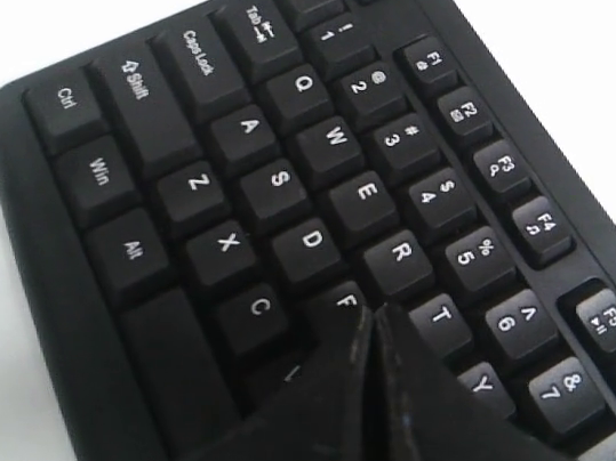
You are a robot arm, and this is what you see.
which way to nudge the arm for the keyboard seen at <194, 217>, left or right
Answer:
left
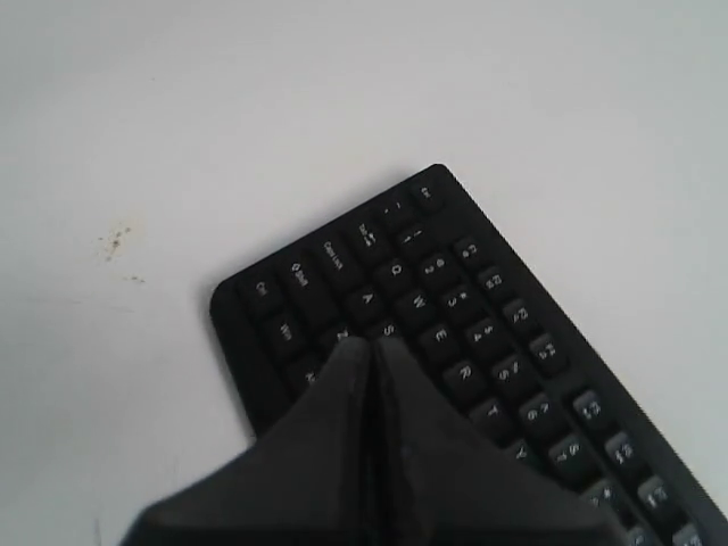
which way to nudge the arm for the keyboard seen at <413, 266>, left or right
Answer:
right
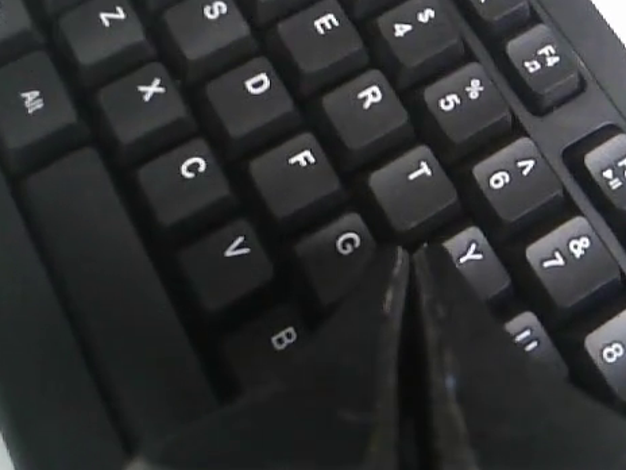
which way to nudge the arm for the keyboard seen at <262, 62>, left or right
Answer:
left
